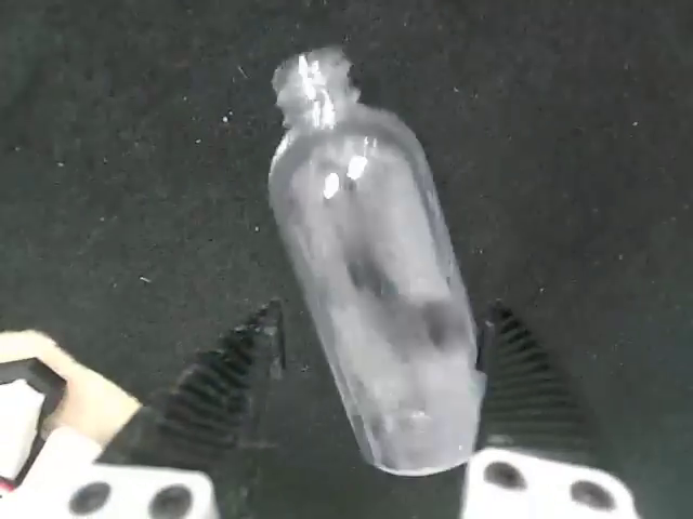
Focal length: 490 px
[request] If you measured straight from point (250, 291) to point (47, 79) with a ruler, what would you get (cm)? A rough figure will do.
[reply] 9 cm
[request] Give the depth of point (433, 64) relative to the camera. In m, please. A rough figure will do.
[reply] 0.16 m
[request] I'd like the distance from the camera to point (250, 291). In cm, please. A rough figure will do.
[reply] 18 cm
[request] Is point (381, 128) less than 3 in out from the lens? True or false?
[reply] False
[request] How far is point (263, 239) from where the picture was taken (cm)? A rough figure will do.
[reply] 17 cm
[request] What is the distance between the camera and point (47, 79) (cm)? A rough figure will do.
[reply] 15 cm
